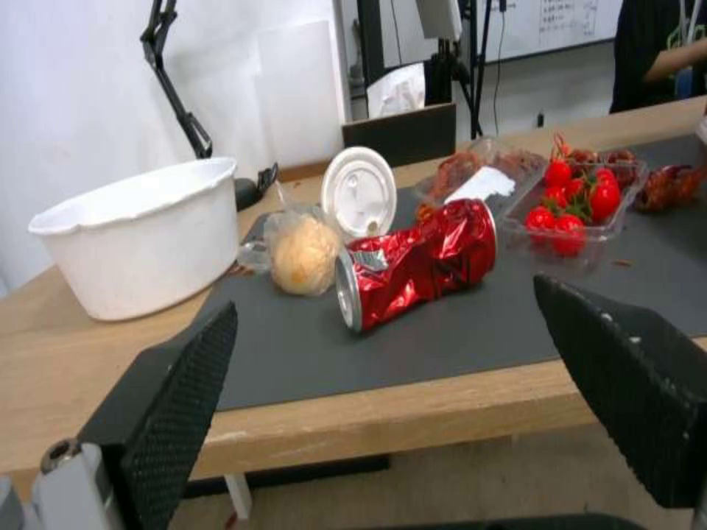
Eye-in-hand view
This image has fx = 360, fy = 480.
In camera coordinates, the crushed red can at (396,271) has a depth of 29.1 cm.
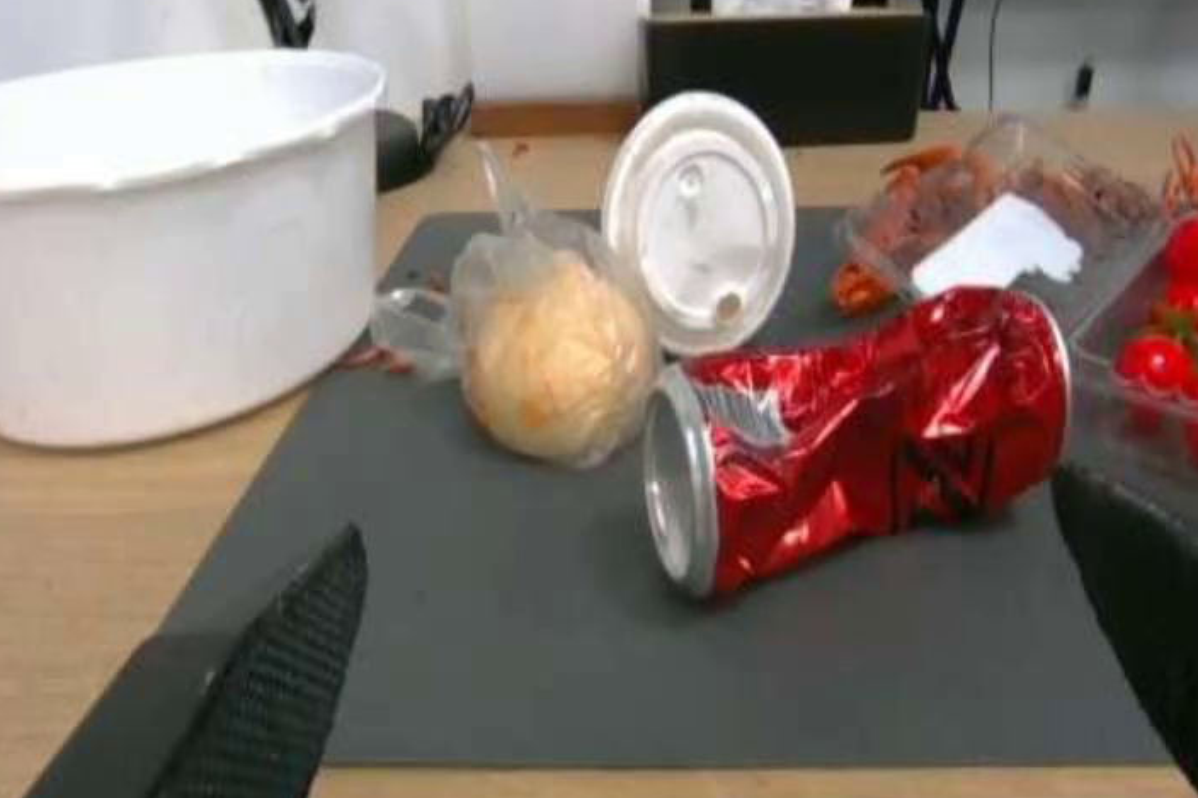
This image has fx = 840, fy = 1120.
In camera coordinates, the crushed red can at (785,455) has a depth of 25.4 cm.
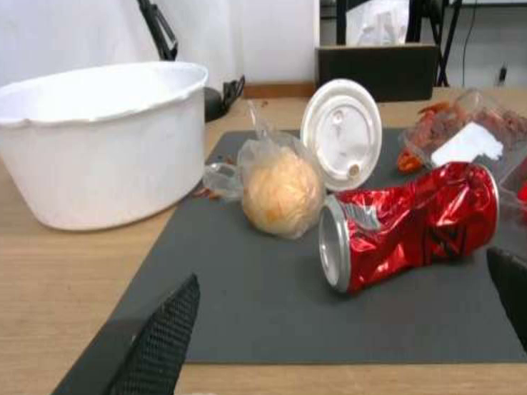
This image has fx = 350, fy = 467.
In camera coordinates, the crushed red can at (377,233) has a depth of 25.1 cm.
